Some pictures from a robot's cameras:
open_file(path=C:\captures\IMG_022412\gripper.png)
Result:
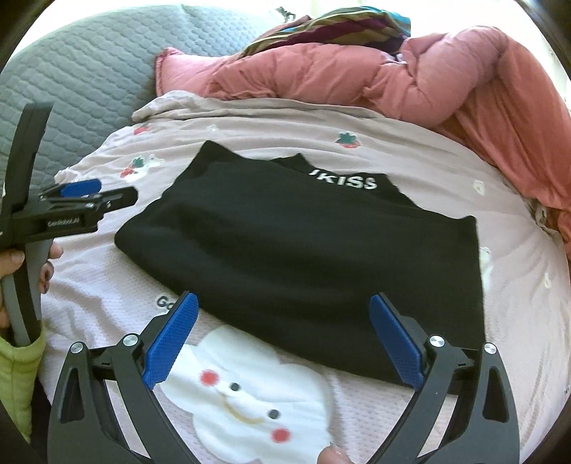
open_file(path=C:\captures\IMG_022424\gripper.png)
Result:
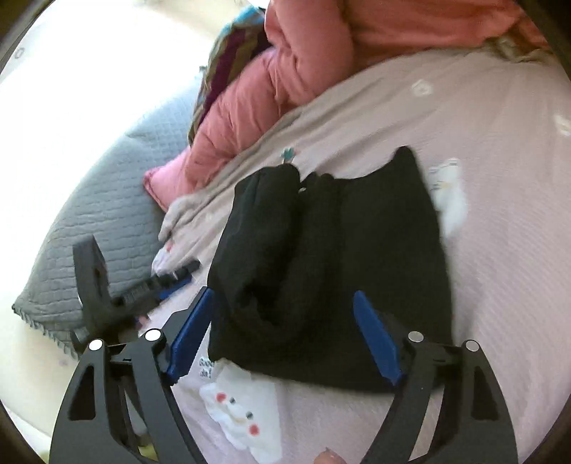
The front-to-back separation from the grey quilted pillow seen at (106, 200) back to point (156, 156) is 21.1 centimeters.
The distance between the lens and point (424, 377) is 4.9 centimeters.
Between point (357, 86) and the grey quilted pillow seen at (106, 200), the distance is 105.2 centimeters.
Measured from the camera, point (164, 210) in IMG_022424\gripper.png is 87.5 centimeters away.
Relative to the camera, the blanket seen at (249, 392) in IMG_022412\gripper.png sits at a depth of 12.4 centimeters.
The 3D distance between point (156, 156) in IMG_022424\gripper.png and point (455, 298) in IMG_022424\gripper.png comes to 125.1 centimeters.
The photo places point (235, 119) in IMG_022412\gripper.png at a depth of 46.7 centimeters.
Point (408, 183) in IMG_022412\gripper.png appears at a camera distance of 29.0 centimeters.
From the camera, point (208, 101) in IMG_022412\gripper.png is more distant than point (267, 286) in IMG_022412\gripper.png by 36.0 centimeters.
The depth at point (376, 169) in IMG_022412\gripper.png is 30.9 centimeters.
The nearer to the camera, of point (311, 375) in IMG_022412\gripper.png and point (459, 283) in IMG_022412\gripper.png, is point (311, 375) in IMG_022412\gripper.png.
